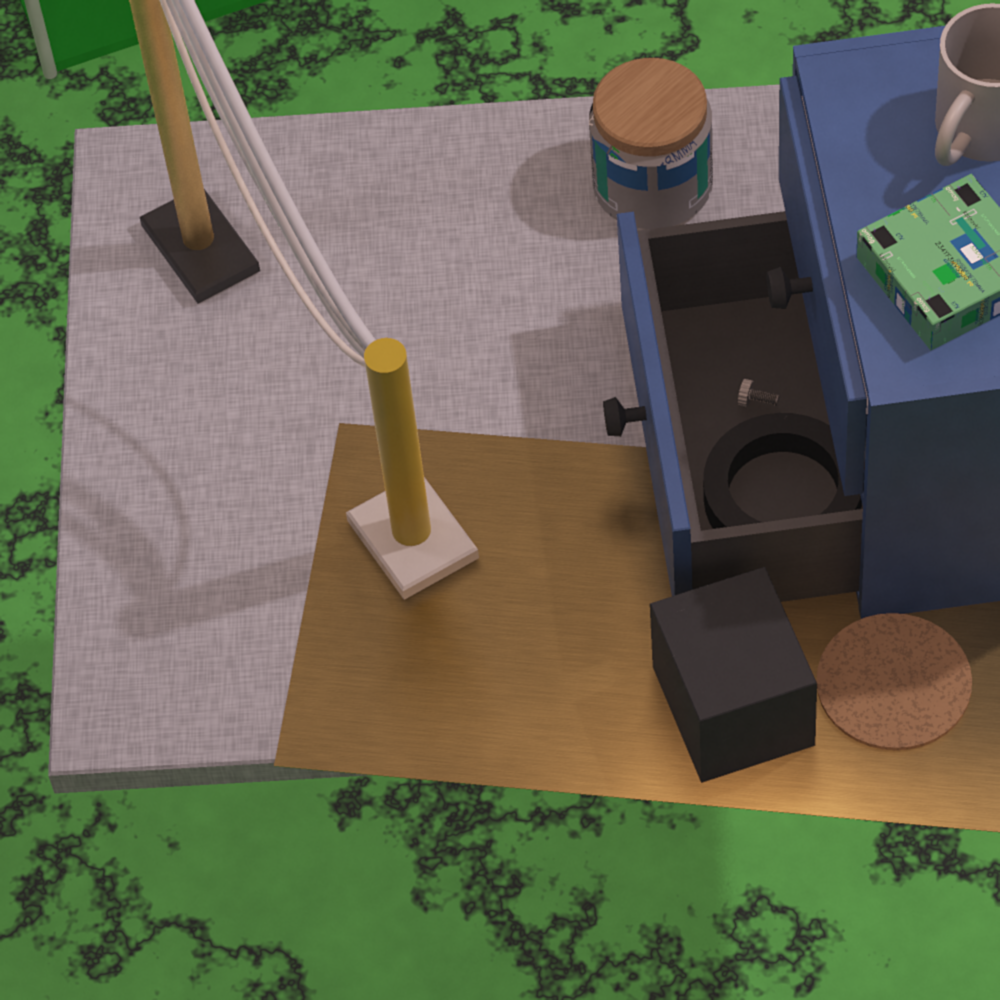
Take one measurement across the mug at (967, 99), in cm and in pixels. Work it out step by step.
Actual span ≈ 9.6 cm
Opposite edges: (967, 9), (967, 157)
Span in the image = 157 − 9 = 148 px
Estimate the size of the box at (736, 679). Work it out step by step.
Actual span ≈ 12.4 cm
Opposite edges: (705, 586), (763, 761)
Span in the image = √((763 − 705)² + (761 − 586)²) = 184 px
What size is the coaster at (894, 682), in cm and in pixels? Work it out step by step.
Actual span ≈ 10.3 cm
Opposite edges: (817, 682), (971, 682)
Span in the image = 971 − 817 = 154 px
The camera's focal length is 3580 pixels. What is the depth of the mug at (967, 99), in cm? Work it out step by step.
Distance = focal length × actual span / span in the image = 3580 × 9.6 / 148 = 232.2 cm
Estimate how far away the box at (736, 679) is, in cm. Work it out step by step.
Distance = focal length × actual span / span in the image = 3580 × 12.4 / 184 = 241.3 cm
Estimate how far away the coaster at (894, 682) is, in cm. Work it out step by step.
Distance = focal length × actual span / span in the image = 3580 × 10.3 / 154 = 239.4 cm
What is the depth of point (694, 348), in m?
2.555
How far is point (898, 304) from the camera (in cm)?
225.6
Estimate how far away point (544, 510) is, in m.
2.503
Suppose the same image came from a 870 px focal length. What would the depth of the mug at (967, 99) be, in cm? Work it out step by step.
Distance = focal length × actual span / span in the image = 870 × 9.6 / 148 = 56.4 cm
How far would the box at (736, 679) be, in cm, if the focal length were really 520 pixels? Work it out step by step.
Distance = focal length × actual span / span in the image = 520 × 12.4 / 184 = 35.0 cm
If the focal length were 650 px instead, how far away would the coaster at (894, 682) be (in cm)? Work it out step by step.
Distance = focal length × actual span / span in the image = 650 × 10.3 / 154 = 43.5 cm
